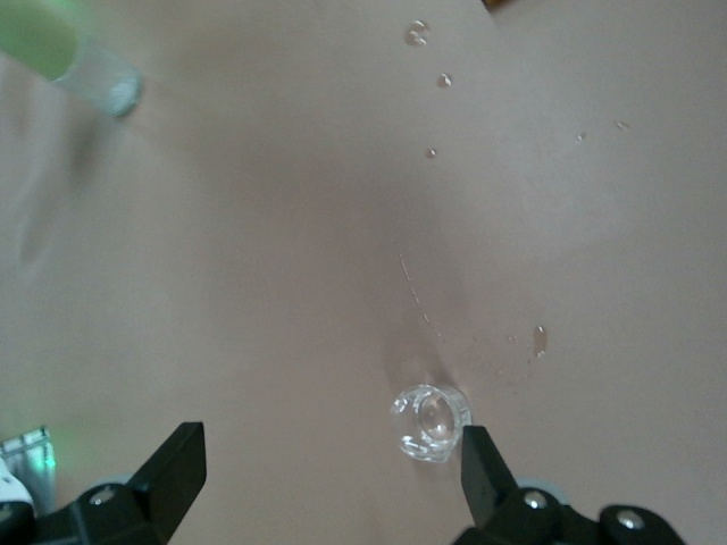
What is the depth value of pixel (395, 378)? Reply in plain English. Maybe 14.4 inches.
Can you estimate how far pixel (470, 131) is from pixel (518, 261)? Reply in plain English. Just about 4.9 inches.
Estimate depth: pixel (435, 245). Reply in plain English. About 14.8 inches from the camera.
